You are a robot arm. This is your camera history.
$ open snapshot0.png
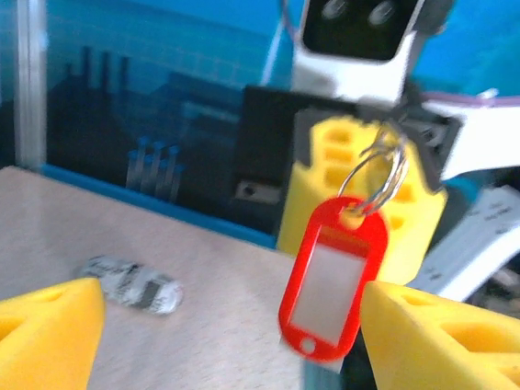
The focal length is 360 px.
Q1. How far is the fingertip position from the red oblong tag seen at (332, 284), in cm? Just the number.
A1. 3.1

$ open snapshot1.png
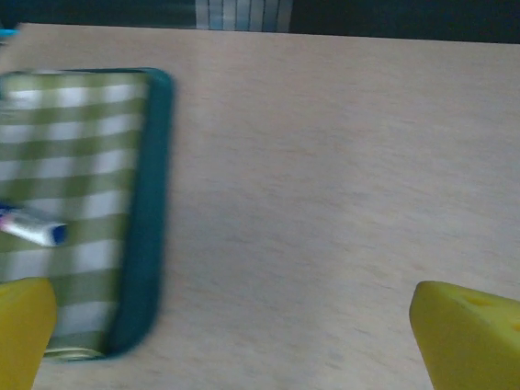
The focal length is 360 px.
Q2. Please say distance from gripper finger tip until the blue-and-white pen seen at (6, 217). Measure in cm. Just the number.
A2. 25.6

